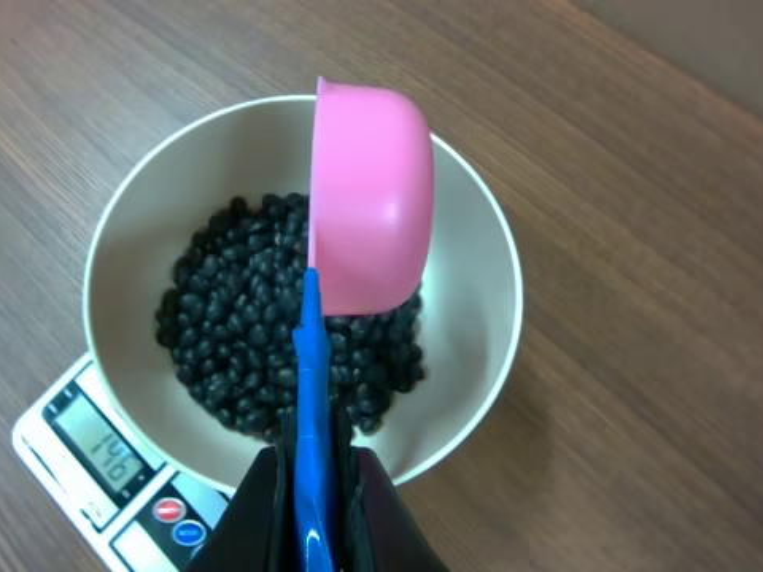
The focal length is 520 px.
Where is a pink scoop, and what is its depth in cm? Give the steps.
Position in the image: (374, 177)
Edge pixels: (312, 196), (432, 200)
Apparent size = √((432 − 312)² + (200 − 196)²) = 120 px
True size ≈ 3.3 cm
Depth = focal length × true size / apparent size = 520 × 3.3 / 120 = 14.3 cm
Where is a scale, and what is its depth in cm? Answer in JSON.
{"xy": [143, 510], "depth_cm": 24.6}
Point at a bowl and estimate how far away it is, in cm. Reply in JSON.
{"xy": [239, 153], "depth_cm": 24.1}
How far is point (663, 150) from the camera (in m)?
0.340
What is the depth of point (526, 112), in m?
0.351
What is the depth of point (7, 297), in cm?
30.3
